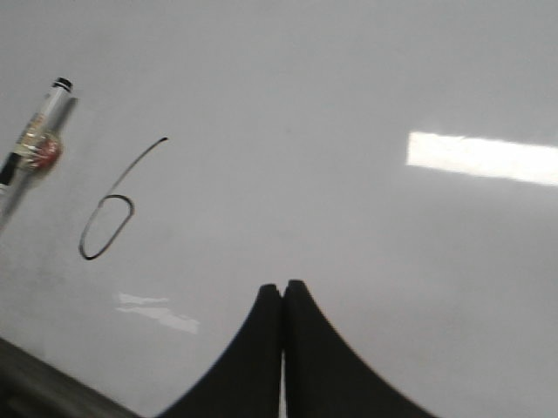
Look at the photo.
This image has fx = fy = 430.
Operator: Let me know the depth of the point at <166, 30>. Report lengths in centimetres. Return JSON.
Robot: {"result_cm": 40.0}
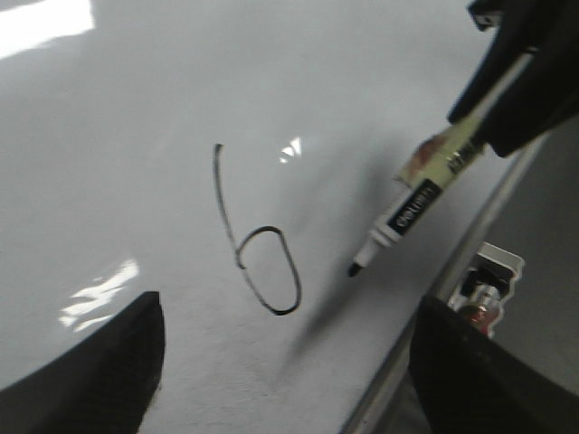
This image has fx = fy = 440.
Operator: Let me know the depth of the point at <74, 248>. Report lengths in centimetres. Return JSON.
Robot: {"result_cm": 20.1}
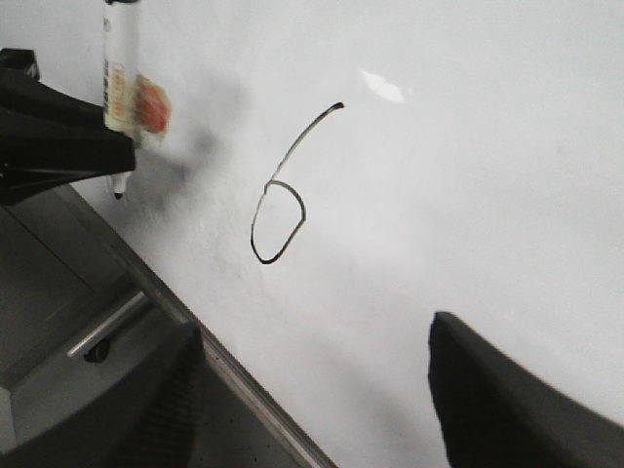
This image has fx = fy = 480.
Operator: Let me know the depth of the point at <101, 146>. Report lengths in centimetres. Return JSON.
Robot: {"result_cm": 24.8}
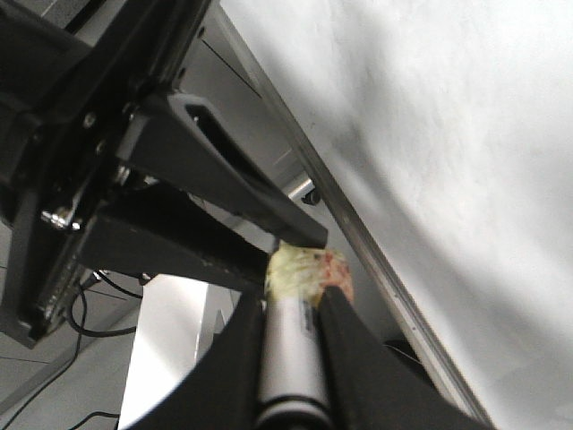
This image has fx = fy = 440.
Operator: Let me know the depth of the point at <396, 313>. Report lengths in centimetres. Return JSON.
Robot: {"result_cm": 23.5}
